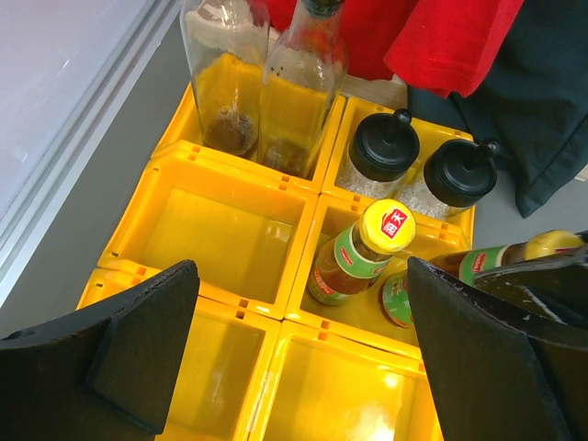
camera-to-jar lid at (384, 147) distance (m): 0.324
forward reach from the jaw tips to the yellow tray at (217, 215) (m): 0.178
the yellow tray at (217, 215) sideways correction (m; use signs: + is left): 0.093
